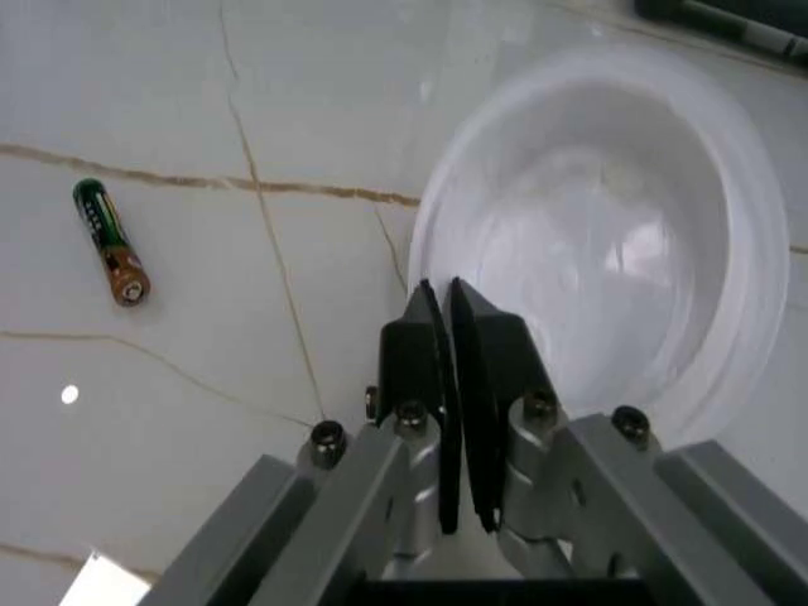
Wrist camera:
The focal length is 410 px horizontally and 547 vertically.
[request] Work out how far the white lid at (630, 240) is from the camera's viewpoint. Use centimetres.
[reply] Looks like 14.0 centimetres.
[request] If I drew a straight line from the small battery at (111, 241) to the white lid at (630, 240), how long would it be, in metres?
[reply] Roughly 0.172 metres.
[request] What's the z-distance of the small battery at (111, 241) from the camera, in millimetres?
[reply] About 129 millimetres.
